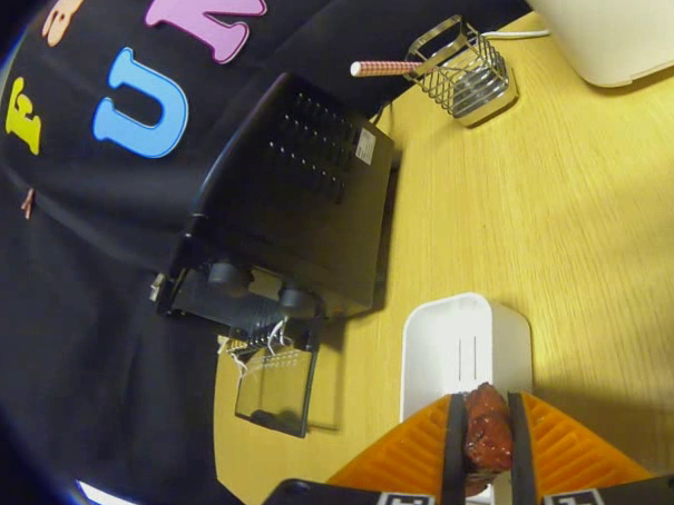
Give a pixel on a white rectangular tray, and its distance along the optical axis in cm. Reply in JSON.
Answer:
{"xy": [466, 343], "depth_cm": 22.4}

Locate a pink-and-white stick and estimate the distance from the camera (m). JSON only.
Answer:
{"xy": [386, 68], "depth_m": 0.301}

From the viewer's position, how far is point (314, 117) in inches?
14.88

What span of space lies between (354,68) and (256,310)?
30.7 cm

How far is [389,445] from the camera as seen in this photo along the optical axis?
101mm

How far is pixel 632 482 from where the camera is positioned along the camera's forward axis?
4.7 cm

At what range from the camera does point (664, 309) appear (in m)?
0.127

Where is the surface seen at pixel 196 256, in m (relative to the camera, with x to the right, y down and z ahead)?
(-0.122, 0.004, 0.294)

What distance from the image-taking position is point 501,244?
0.822ft

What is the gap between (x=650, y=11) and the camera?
0.120 metres

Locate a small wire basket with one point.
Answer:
[464, 72]

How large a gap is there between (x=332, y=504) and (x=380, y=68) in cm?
34.7

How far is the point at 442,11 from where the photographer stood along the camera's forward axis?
511 mm

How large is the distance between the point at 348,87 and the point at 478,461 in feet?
2.490

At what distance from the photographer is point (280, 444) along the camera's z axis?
1.488 ft

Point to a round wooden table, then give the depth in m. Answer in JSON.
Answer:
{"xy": [673, 237], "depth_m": 0.135}

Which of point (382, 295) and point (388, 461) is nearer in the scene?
point (388, 461)

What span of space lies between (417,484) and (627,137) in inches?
10.61

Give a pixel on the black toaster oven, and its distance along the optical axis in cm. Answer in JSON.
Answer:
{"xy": [292, 192], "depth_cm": 32.7}

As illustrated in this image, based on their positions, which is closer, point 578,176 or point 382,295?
point 578,176

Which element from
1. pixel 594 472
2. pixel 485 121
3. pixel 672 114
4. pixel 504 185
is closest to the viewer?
pixel 594 472

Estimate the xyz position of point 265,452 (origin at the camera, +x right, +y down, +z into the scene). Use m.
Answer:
(-0.148, 0.347, 0.493)
